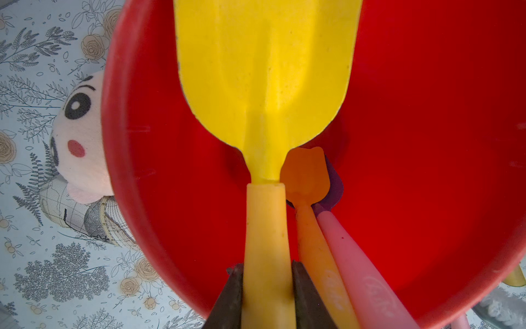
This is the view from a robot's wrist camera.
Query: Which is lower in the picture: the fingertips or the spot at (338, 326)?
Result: The spot at (338, 326).
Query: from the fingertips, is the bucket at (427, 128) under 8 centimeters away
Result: No.
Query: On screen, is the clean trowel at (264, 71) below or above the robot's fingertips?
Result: Above.
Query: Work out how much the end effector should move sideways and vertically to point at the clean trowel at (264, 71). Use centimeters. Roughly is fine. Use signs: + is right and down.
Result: 0, -9
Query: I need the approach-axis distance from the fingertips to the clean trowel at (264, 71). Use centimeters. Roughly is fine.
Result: 4
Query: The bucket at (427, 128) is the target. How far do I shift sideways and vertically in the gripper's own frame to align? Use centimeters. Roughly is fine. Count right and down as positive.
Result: 12, -5
